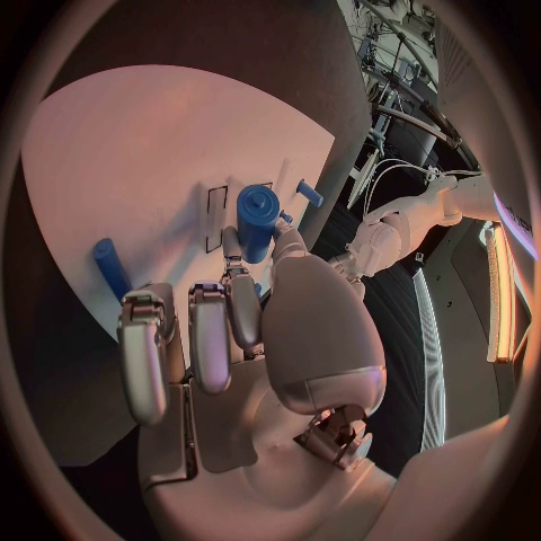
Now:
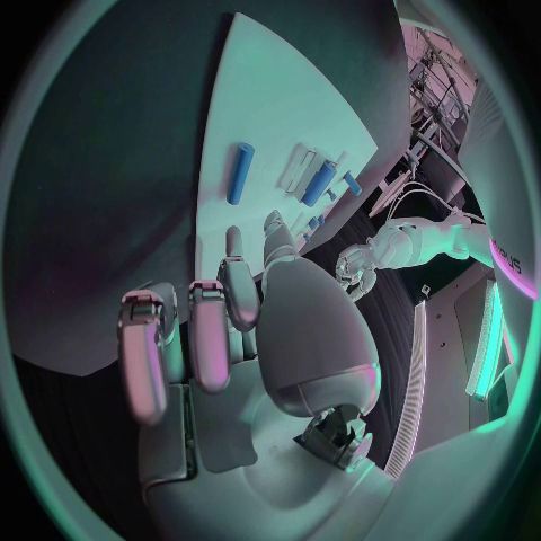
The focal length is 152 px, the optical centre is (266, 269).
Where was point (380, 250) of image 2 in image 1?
[363, 257]
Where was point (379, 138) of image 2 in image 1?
[332, 124]
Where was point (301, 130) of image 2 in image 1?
[191, 167]
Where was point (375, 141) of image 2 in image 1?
[329, 130]
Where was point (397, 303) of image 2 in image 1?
[394, 282]
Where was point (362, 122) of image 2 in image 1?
[300, 111]
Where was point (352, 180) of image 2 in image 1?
[309, 190]
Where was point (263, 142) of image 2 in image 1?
[135, 221]
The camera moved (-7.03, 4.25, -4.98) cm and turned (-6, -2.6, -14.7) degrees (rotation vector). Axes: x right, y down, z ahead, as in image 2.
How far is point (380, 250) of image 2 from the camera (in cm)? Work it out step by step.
Same point in image 1: (363, 257)
Lens distortion: too large to triangulate
Estimated depth ≈ 32.9 cm
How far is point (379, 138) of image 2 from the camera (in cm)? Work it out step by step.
Same point in image 1: (332, 124)
Lens distortion: too large to triangulate
Estimated depth ≈ 23.8 cm
